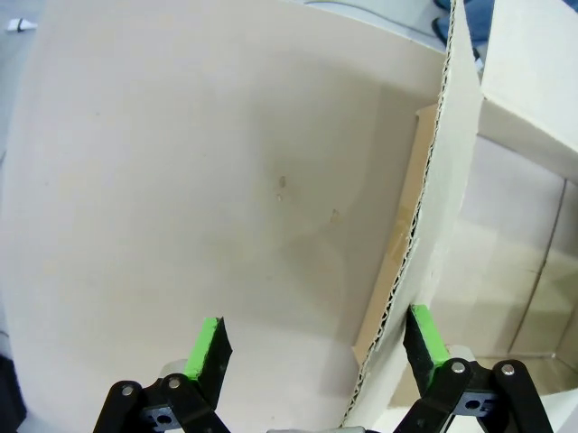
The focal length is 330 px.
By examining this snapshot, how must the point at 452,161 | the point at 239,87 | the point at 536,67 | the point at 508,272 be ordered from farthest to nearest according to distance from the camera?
the point at 508,272, the point at 239,87, the point at 536,67, the point at 452,161

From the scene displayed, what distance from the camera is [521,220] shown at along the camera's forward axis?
0.315 meters

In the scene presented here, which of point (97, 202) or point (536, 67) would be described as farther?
point (97, 202)

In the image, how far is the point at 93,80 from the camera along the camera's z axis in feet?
0.862

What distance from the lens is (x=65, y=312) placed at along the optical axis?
0.994 feet

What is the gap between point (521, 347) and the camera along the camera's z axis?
0.348m

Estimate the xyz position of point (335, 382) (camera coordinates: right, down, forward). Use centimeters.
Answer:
(5.2, 18.2, 33.6)

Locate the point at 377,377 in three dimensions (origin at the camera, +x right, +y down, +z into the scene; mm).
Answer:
(41, 73, 138)

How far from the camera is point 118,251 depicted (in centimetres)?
29.4

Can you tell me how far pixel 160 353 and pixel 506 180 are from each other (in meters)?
0.423

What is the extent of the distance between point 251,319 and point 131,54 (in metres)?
0.287

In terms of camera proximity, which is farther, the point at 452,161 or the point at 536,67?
the point at 536,67

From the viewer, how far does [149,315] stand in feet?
1.011

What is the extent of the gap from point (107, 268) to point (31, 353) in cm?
20.3

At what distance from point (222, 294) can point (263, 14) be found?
0.270 meters

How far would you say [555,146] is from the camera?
0.716 feet

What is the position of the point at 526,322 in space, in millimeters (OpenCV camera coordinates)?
(317, 135, 340)

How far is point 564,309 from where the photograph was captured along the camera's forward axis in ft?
1.133

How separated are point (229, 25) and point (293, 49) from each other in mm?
65

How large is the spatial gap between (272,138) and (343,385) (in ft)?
0.909

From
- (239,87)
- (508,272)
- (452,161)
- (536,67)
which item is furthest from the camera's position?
(508,272)

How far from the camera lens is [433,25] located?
0.273 metres
